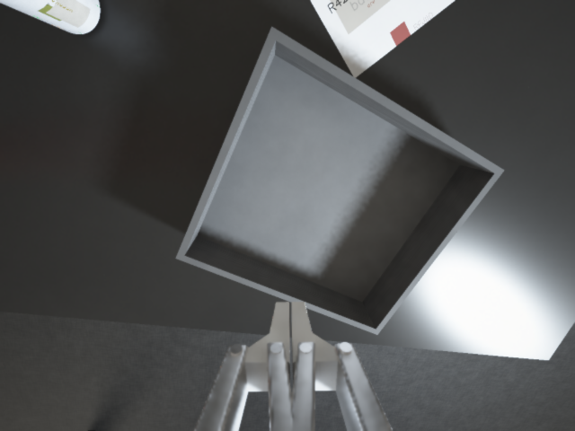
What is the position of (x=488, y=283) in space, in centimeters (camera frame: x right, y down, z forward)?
(32.2, 10.9, 41.8)

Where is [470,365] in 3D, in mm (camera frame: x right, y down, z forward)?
(1049, 863, 1498)

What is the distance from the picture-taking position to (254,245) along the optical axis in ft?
1.201

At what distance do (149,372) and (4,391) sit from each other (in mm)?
748

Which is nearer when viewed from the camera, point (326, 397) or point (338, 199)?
point (338, 199)

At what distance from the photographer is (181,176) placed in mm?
330

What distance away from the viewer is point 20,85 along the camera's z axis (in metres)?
0.285

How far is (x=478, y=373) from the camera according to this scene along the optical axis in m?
1.523

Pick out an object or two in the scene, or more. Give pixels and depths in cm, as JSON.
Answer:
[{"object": "bin", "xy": [331, 191], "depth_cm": 34.6}]

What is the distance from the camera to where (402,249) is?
1.242 ft

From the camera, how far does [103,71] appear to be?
0.935ft

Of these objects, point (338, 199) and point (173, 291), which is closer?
point (338, 199)

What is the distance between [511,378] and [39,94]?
2.330 metres

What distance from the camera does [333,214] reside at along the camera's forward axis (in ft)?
1.171

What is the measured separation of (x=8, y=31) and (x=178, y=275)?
0.323m

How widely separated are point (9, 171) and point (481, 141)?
58.7cm

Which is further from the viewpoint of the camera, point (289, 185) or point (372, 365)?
point (372, 365)

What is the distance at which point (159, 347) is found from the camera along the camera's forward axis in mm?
1313
